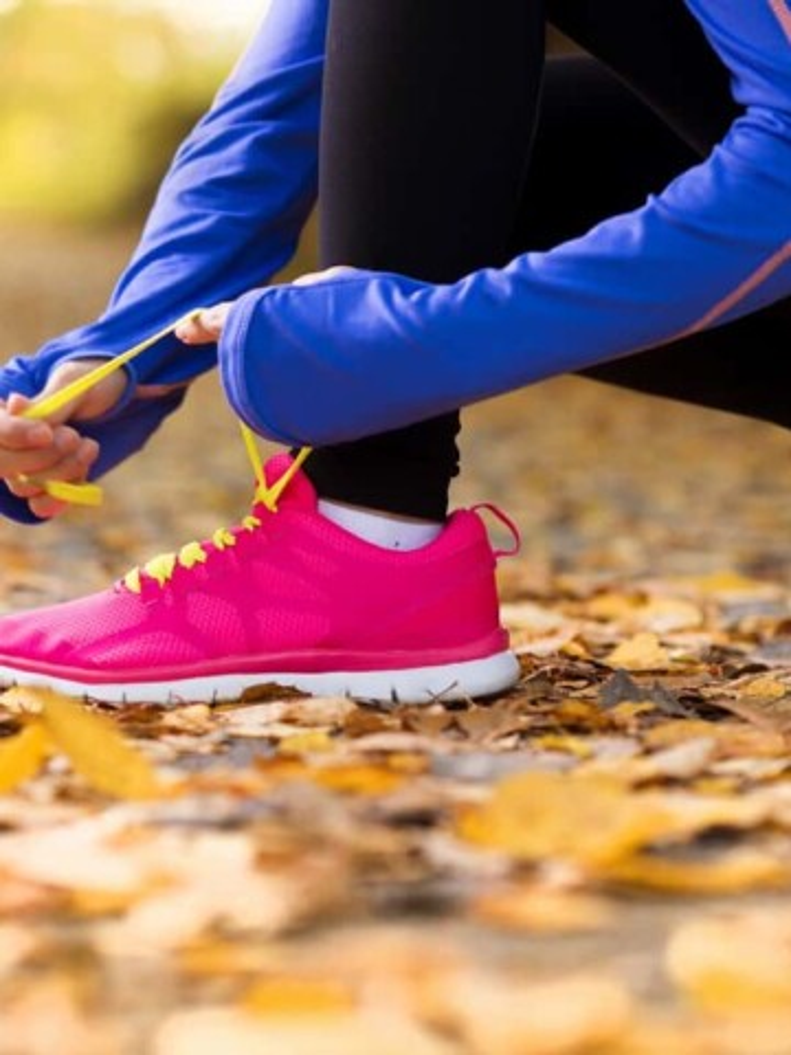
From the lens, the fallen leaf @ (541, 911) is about 38 inches away.
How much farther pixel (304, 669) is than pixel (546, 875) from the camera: 15 inches.
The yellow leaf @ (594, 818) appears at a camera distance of 41 inches.
